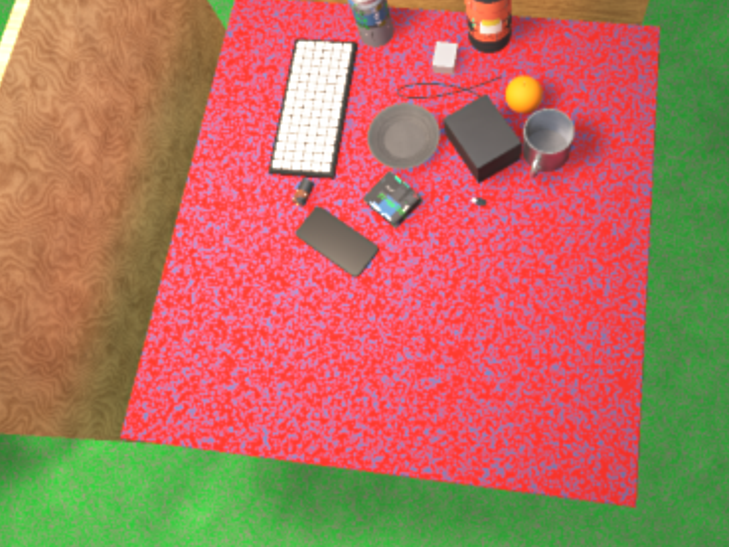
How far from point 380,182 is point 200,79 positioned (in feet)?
1.79

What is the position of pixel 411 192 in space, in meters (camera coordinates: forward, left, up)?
(1.265, -0.089, 0.152)

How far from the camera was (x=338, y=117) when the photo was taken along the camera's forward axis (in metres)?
1.35

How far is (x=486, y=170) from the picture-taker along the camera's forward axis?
123.6 centimetres

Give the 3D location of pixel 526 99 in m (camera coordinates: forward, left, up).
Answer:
(1.240, -0.302, 0.327)

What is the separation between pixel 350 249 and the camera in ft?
4.19

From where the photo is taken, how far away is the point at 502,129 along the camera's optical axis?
1.22m

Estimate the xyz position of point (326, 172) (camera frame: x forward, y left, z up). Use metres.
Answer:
(1.324, 0.070, 0.194)

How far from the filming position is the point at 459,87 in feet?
4.38

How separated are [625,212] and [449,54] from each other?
468 millimetres

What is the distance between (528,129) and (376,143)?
0.29 meters

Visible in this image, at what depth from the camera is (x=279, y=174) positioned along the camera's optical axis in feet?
4.44

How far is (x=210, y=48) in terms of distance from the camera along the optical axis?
1.59m

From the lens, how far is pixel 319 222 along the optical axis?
51.38 inches

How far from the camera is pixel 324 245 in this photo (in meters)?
1.29
